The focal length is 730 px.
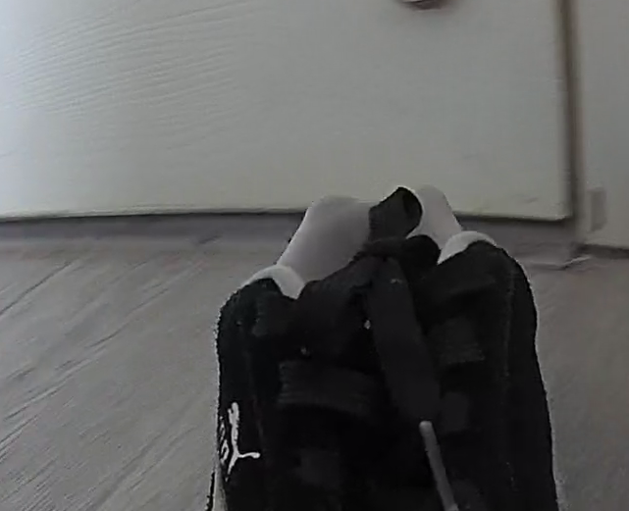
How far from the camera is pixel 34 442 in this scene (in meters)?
0.27

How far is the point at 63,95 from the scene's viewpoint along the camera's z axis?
42.5 cm

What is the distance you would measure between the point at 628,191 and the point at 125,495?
0.772 feet

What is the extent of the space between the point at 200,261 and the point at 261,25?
12.5 centimetres

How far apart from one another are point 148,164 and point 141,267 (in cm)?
6.4

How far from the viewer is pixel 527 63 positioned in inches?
11.50

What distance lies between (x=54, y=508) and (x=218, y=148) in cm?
21.4

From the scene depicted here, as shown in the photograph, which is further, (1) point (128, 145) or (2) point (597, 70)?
(1) point (128, 145)

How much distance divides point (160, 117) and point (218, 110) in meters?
0.04

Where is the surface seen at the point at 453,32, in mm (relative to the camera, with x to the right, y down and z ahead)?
(57, -97, 302)

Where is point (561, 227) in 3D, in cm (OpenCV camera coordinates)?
(11.0, -1.5, 31.8)

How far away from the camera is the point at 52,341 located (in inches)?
13.43

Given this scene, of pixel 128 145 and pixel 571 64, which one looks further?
pixel 128 145

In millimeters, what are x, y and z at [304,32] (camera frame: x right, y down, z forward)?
(-7, -105, 334)

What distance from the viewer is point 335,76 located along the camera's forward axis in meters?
0.34

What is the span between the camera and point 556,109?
296 millimetres

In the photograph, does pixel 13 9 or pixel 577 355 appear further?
pixel 13 9

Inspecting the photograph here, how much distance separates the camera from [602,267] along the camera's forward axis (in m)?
0.30

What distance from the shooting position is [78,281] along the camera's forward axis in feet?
1.30

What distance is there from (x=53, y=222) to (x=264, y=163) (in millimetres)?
191

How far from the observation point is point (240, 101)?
0.37m
